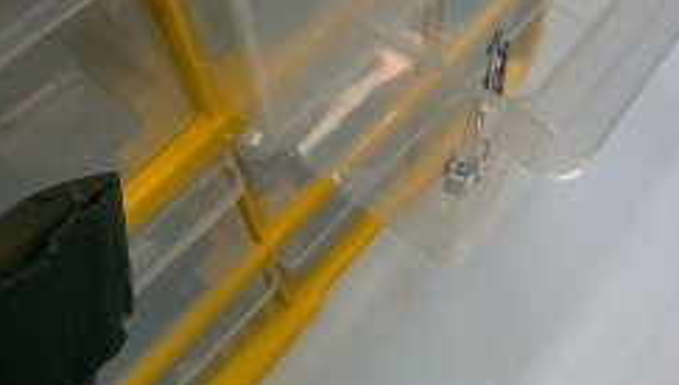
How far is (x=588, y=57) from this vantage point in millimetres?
100

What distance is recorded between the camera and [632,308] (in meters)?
0.37

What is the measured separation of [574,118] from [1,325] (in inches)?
3.30

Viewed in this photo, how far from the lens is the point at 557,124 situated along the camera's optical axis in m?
0.09

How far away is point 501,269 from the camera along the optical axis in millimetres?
389

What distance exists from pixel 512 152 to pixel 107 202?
0.06 m

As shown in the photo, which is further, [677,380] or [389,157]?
[677,380]

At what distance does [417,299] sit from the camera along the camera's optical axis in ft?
1.25

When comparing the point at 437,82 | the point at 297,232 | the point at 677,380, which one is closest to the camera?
the point at 437,82

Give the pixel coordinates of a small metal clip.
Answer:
[479, 129]

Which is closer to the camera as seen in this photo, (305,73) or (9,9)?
(9,9)

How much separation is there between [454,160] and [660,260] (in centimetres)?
32.8

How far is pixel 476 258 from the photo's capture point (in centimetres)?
39.3

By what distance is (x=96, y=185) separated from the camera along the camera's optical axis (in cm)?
8.4

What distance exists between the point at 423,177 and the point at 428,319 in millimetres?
258

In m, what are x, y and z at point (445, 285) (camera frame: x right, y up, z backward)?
(0.068, -0.059, -0.385)

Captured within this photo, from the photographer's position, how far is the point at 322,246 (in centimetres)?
36.3

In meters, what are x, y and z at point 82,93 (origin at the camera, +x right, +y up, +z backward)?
(-0.063, 0.024, -0.150)
